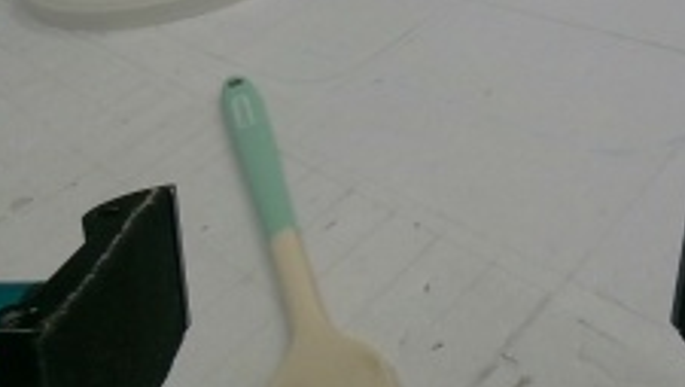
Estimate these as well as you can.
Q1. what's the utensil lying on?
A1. a scuffed white surface

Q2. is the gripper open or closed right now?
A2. open

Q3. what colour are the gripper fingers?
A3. black

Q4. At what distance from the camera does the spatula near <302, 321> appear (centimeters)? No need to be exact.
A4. Approximately 18 cm

